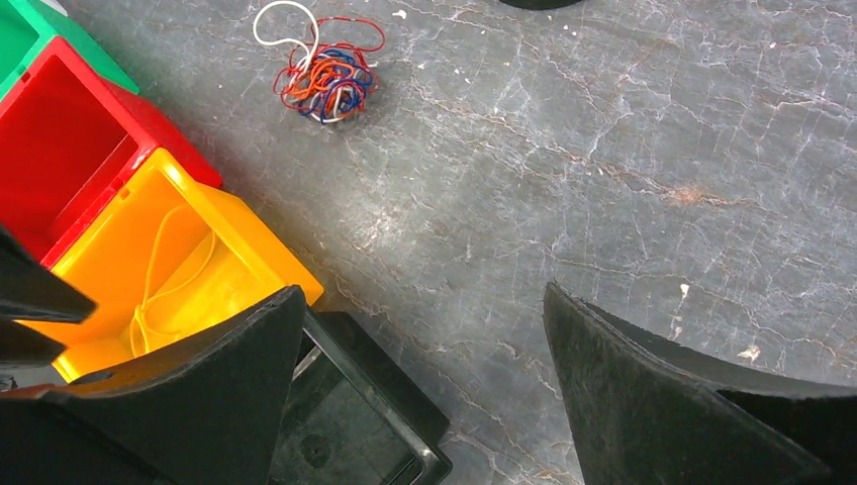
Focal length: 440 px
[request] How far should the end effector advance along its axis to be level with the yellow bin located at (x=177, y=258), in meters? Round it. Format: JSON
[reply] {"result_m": 0.11}
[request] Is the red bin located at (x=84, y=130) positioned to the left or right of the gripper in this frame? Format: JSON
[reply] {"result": "left"}
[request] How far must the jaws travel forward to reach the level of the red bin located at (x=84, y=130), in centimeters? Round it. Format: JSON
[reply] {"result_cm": 19}
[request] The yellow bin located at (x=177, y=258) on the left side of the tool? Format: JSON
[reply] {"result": true}
